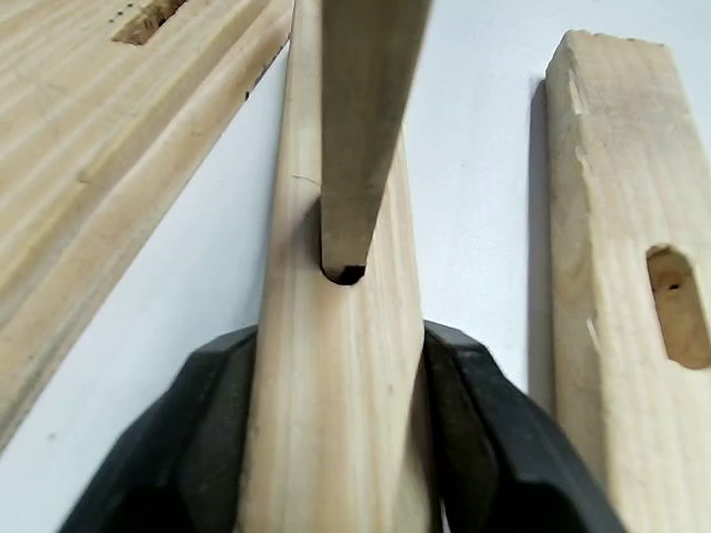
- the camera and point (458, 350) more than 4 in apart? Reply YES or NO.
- NO
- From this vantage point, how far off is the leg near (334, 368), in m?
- 0.076 m
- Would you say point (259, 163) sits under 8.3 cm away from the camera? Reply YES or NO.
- NO
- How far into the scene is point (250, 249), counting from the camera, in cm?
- 12.0 cm
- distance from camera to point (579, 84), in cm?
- 12.9 cm
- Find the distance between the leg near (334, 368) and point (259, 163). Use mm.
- 101 mm
